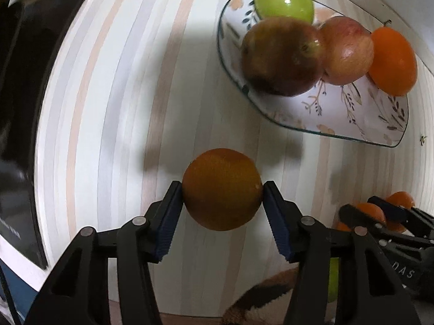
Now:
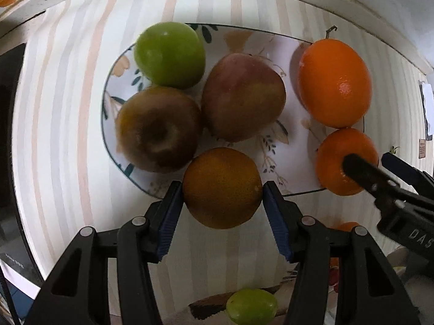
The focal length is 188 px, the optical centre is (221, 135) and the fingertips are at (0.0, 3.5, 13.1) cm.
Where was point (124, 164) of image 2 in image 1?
[242, 81]
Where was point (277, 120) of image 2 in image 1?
[354, 84]
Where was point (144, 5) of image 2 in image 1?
out of view
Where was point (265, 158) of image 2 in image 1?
[348, 111]
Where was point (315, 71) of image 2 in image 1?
[382, 48]
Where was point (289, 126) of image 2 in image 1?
[361, 91]
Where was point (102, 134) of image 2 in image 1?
[218, 49]
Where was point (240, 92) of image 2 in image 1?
[356, 38]
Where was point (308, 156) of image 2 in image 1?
[375, 119]
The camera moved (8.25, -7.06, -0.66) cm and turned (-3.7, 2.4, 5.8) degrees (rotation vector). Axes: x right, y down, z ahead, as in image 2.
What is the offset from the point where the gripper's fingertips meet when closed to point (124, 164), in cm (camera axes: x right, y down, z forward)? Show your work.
Same point in image 1: (242, 81)
Lens distortion: too large to triangulate
Depth by eye ≈ 13.5 cm
Right of the camera ≈ -7.9 cm
Down from the camera ≈ 2.3 cm
Offset = (right, down, depth) - fingertips = (-7.9, 2.3, 13.5) - (0.0, 3.5, 13.1) = (-7.9, -1.2, 0.4) cm
Between the fingers? no
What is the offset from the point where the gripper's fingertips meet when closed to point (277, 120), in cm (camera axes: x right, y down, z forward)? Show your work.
Same point in image 1: (354, 84)
Lens distortion: too large to triangulate
Depth by eye ≈ 18.0 cm
Right of the camera ≈ 5.5 cm
Down from the camera ≈ -1.5 cm
Offset = (right, down, depth) - fingertips = (5.5, -1.5, 18.0) - (0.0, 3.5, 13.1) = (5.5, -5.0, 4.9) cm
Between the fingers? no
